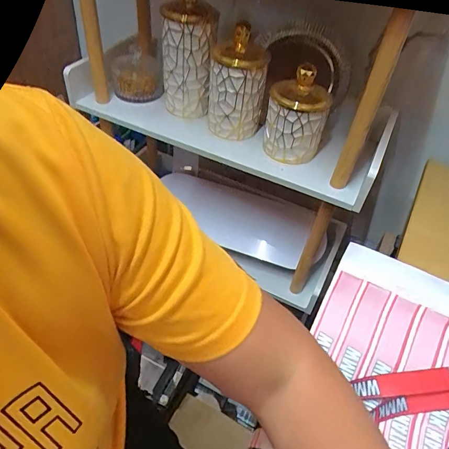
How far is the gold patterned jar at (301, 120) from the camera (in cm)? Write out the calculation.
Endpoints: (305, 63), (291, 164)
Physical size ≈ 18.8 cm
Size in pixels = √((305 - 291)² + (164 - 63)²) = 102 px
Focal length ≈ 380 px
Distance from the camera = focal length × physical size / size in pixels = 380 × 18.8 / 102 = 70.0 cm
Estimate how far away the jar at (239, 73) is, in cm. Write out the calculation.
Endpoints: (246, 20), (226, 139)
Physical size ≈ 23.6 cm
Size in pixels = √((246 - 226)² + (139 - 20)²) = 121 px
Distance from the camera = focal length × physical size / size in pixels = 380 × 23.6 / 121 = 74.1 cm
